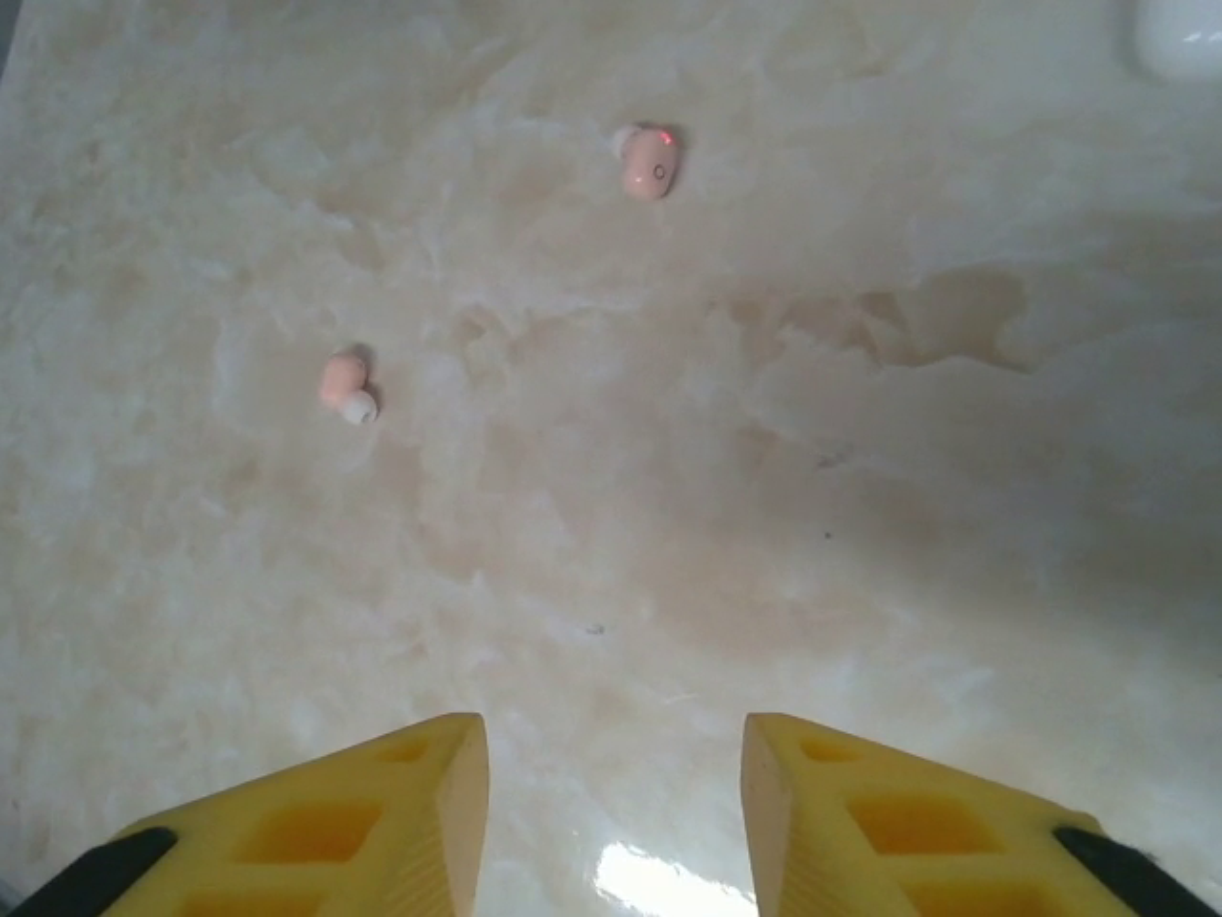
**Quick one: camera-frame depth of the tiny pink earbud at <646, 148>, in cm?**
23.0

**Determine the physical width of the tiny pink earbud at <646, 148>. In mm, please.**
16

